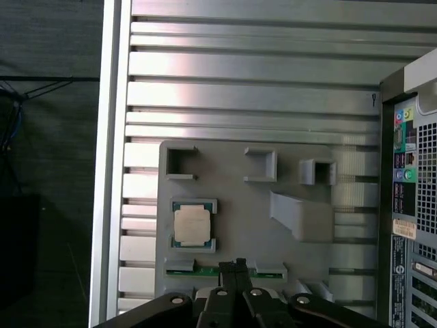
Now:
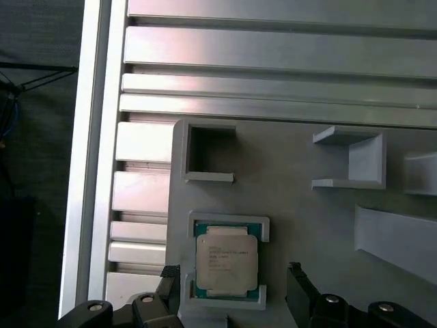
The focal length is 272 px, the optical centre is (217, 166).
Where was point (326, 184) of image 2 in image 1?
[245, 179]
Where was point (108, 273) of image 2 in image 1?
[121, 236]
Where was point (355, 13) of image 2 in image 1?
[271, 72]
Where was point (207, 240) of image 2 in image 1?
[181, 213]
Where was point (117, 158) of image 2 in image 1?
[124, 165]
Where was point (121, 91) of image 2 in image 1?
[126, 123]
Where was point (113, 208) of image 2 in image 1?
[123, 196]
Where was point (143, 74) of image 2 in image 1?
[140, 111]
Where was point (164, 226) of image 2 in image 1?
[155, 207]
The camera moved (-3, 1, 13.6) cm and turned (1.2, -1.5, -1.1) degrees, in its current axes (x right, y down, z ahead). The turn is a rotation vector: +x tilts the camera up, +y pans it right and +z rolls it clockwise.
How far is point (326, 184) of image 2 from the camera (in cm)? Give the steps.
Same point in image 1: (245, 179)
Lens distortion: small
With the camera's turn undone = (245, 179) rotated by (-1.2, 1.5, 1.1) degrees = (252, 185)
Shift in x = 252 - 326 = -74 px
Pixels from centre = 252 - 217 = 35 px
Depth = (focal length · move right - pixels from centre · move ahead) / shift = (272 · (-3) - 35 · 13.6) / (-74) = (-816 - 476) / (-74) = -1292 / (-74) = 17.5 cm
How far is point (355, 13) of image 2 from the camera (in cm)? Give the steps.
Same point in image 1: (271, 72)
Lens distortion: small
With the camera's turn undone = (271, 72) rotated by (-1.2, 1.5, 1.1) degrees = (280, 79)
Shift in x = 280 - 355 = -75 px
Pixels from centre = 280 - 217 = 63 px
Depth = (focal length · move right - pixels from centre · move ahead) / shift = (272 · (-3) - 63 · 13.6) / (-75) = (-816 - 856.8) / (-75) = -1672.8 / (-75) = 22.3 cm
